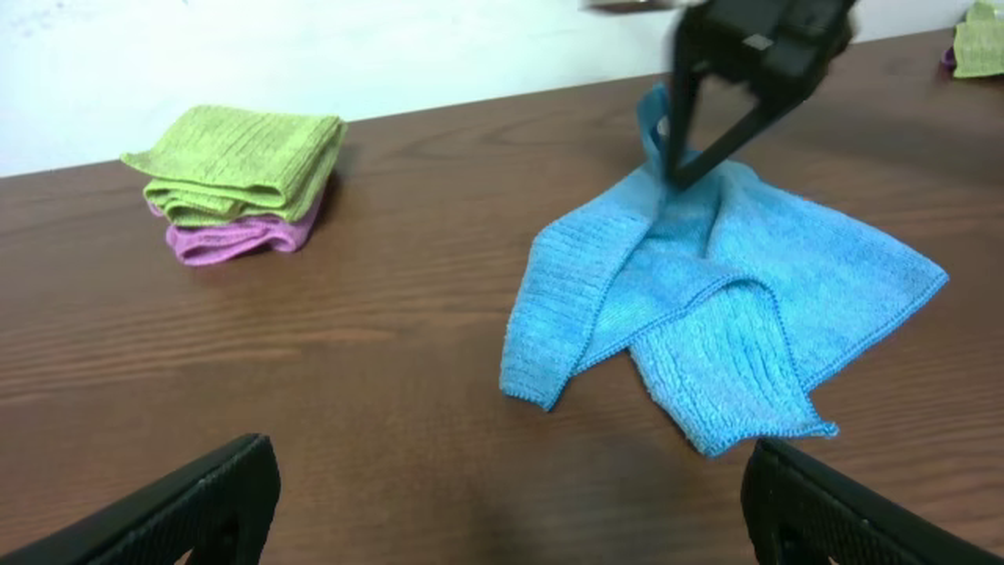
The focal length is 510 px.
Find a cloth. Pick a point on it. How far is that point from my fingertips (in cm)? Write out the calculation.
Where the fingertips would meet: at (501, 463), depth ≈ 9.5 cm
Cloth: at (719, 277), depth ≈ 29.1 cm
Ahead = object depth − fingertip depth = 29.1 − 9.5 = 19.6 cm
Right of the fingertips ≈ 12.3 cm
Down from the fingertips ≈ -3.7 cm
Distance = √(ahead² + right² + down²) = √(19.6² + 12.3² + (-3.7)²) = 23.4 cm
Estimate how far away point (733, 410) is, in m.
0.244
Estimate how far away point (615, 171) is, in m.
0.448
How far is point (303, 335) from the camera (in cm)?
33.5
